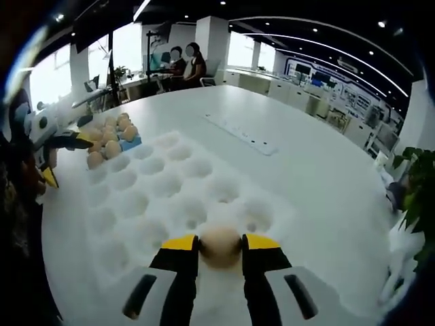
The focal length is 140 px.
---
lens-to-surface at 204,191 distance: 0.196 m
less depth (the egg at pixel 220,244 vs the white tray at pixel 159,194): the egg
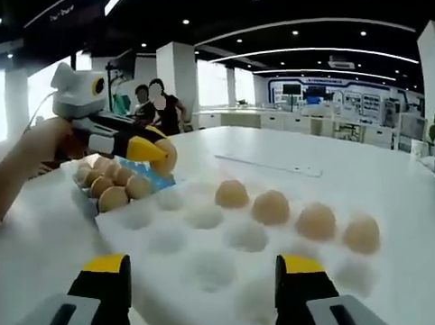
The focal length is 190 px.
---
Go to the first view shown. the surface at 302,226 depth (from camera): 0.188 m
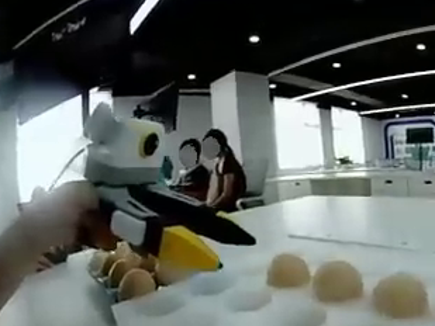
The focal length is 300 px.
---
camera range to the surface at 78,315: 0.310 m
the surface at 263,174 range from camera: 2.671 m
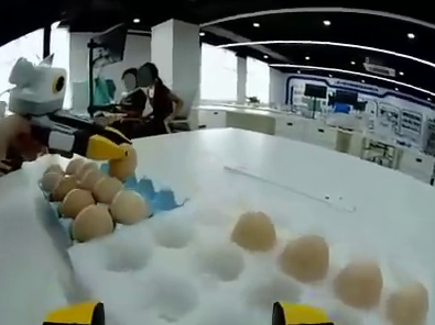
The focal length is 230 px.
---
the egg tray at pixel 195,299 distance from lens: 0.134 m
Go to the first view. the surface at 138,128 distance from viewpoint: 0.380 m
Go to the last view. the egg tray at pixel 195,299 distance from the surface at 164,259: 0.047 m
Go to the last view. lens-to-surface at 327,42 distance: 4.272 m
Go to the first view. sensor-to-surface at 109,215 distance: 0.145 m
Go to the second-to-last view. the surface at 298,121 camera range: 5.871 m
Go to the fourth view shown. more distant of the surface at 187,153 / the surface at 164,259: the surface at 187,153
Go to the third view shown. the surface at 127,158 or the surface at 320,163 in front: the surface at 127,158
